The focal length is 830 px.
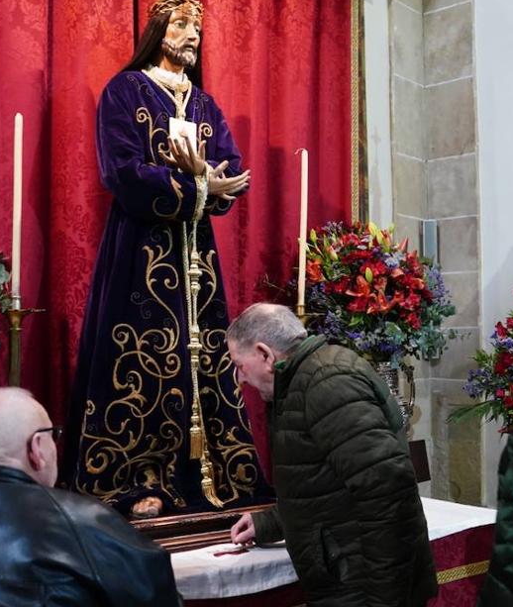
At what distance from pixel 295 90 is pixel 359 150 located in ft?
1.66

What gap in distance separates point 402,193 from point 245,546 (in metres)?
2.70

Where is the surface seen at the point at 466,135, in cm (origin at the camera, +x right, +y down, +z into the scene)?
(119, -95, 475)

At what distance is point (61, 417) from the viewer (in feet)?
10.8

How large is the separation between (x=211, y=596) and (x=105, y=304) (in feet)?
3.49

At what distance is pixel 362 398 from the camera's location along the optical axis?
213 centimetres

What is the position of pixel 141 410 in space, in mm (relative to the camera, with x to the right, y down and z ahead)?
(-401, 372, 2865)

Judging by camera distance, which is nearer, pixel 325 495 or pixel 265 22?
pixel 325 495

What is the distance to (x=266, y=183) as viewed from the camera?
13.1ft

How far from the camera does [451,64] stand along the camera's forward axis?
190 inches

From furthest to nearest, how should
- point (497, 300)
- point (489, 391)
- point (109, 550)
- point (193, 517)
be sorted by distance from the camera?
point (497, 300) > point (489, 391) > point (193, 517) > point (109, 550)

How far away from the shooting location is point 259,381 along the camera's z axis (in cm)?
229

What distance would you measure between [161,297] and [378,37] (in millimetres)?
2496

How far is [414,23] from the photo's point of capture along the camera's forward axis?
4899 millimetres

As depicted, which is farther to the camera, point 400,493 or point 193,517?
point 193,517

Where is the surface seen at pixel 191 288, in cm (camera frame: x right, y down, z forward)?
(-23, -5, 299)

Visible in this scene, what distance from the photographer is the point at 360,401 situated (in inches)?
83.2

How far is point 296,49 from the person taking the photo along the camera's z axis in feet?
13.6

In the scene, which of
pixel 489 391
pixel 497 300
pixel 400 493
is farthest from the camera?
pixel 497 300

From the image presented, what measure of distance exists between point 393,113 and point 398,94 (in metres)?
0.13

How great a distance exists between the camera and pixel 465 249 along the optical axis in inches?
185

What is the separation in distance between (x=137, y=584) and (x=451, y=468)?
136 inches

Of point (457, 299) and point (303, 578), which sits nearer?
point (303, 578)
